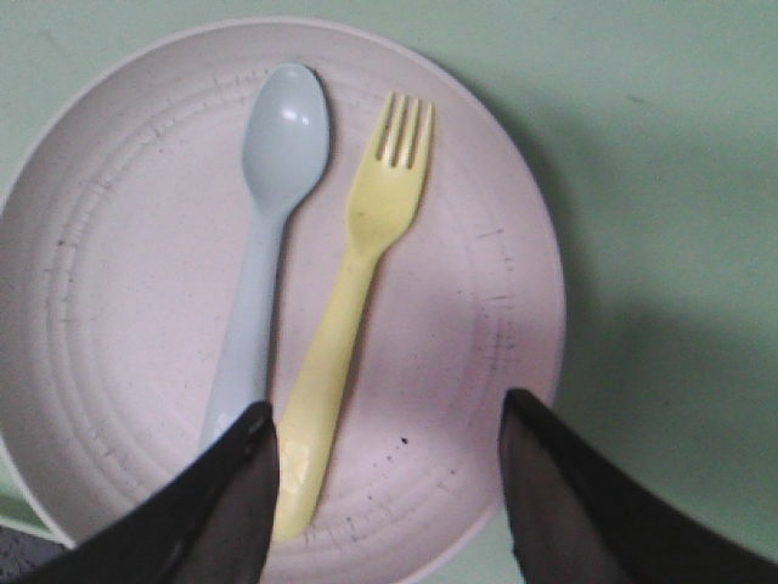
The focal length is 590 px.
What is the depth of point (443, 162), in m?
0.21
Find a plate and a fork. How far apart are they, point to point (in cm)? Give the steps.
Plate: pixel (125, 222), depth ≈ 22.2 cm
Fork: pixel (387, 187), depth ≈ 21.0 cm
Gap in the image plane ≈ 9.7 cm
Depth gap = 22.2 - 21.0 = 1.2 cm
Straight-line distance = √(gap in the image plane² + depth gap²) = √(9.7² + 1.2²) = 9.8 cm
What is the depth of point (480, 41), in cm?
22.1
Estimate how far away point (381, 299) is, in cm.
21.3
